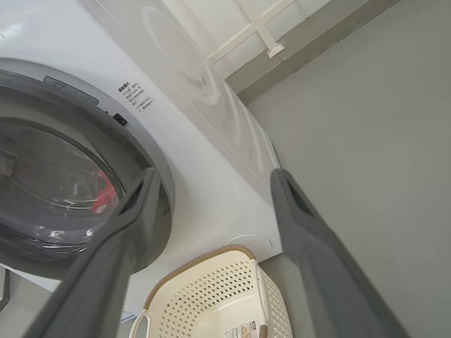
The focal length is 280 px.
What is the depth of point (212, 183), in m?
0.481
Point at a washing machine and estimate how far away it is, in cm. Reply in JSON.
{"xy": [31, 87], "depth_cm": 34.1}
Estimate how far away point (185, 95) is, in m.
0.456
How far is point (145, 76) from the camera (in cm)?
38.2
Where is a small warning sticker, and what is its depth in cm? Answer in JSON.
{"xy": [130, 89], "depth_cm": 39.1}
